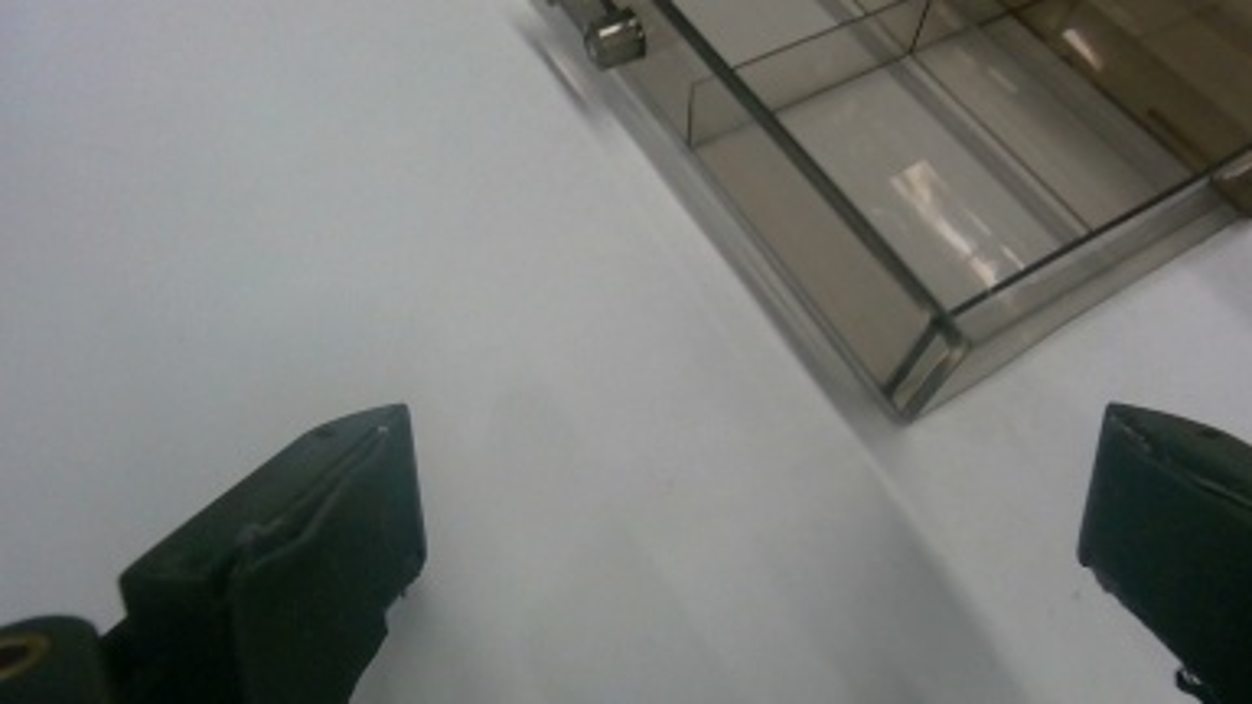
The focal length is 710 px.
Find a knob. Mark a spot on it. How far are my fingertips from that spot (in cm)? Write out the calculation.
Where the fingertips would meet: at (746, 431), depth ~ 11.2 cm
Knob: at (614, 37), depth ~ 15.2 cm
Forward = object depth - fingertip depth = 15.2 - 11.2 = 4.0 cm
Right of the fingertips ~ -2.5 cm
Down from the fingertips ~ -8.3 cm
Total distance = sqrt(forward**2 + right**2 + down**2) = sqrt(4.0**2 + (-2.5)**2 + (-8.3)**2) = 9.5 cm
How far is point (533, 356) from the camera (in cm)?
13.6
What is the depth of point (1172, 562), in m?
0.08
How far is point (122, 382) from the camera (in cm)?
12.8
